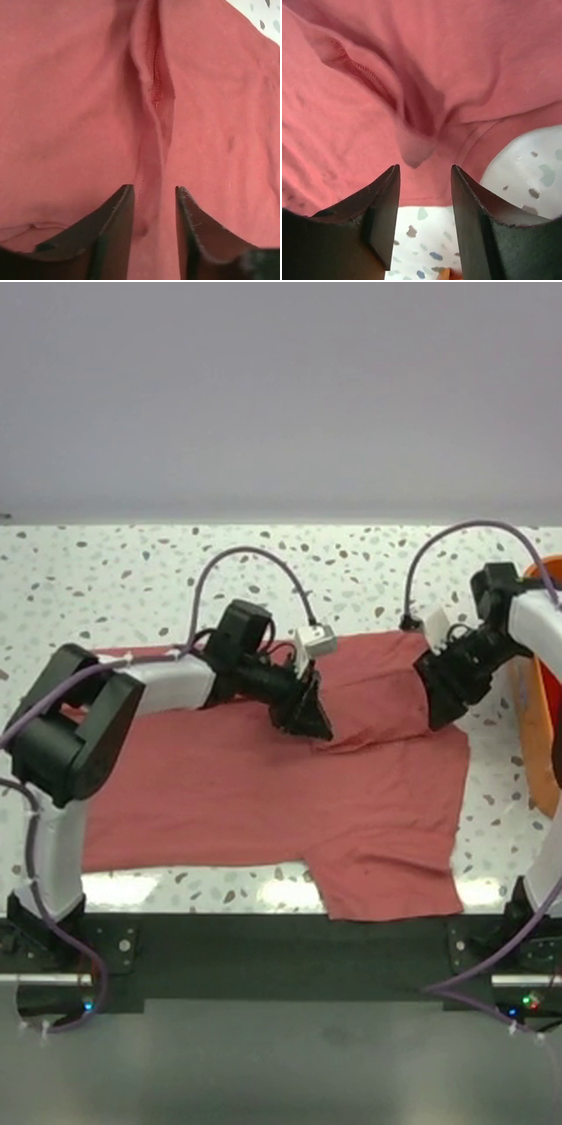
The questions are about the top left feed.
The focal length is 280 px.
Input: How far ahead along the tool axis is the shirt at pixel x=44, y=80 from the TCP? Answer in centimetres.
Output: 6
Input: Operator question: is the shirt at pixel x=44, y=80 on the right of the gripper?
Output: no
